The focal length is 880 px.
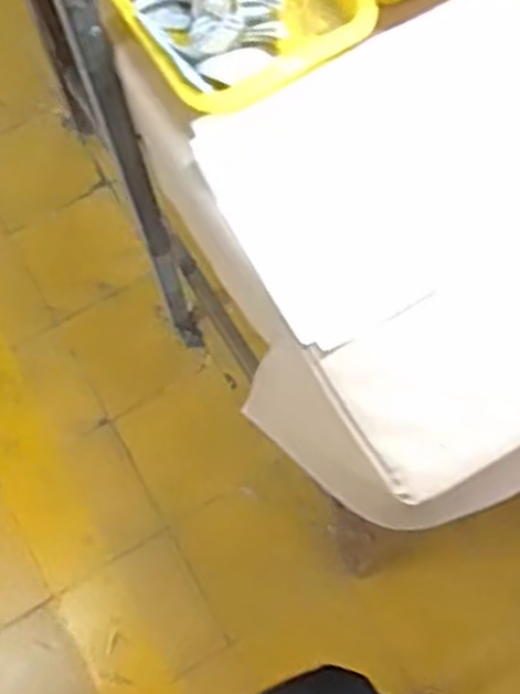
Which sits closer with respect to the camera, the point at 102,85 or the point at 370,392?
the point at 370,392

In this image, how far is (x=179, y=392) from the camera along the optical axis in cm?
148.5

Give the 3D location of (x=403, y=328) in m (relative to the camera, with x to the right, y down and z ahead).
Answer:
(0.115, -0.015, 0.705)

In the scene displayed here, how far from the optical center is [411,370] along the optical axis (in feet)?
2.282

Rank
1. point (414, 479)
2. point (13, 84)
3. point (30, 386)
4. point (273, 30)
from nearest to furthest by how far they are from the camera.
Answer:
point (414, 479) → point (273, 30) → point (30, 386) → point (13, 84)

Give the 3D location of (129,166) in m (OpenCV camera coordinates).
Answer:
(-0.148, -0.206, 0.999)

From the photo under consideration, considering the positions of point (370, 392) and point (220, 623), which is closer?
point (370, 392)

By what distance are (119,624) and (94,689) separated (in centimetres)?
9.4

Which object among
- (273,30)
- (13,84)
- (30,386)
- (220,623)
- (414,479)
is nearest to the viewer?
(414,479)

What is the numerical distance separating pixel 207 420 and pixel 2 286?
1.466 ft

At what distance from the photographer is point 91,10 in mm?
751

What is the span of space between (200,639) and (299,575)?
17.6 centimetres

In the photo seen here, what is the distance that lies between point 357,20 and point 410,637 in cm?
85.0

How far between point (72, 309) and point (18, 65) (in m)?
0.524

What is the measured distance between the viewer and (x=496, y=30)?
0.792 meters

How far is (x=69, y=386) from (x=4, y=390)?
0.109 m

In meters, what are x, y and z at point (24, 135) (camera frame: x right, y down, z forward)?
(-0.440, -0.396, 1.645)

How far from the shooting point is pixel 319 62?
0.755 metres

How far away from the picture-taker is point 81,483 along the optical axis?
1447 mm

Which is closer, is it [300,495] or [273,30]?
[273,30]

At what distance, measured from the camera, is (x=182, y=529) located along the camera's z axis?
4.608 feet

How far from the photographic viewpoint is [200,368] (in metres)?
1.497

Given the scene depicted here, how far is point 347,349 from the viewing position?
2.303 ft
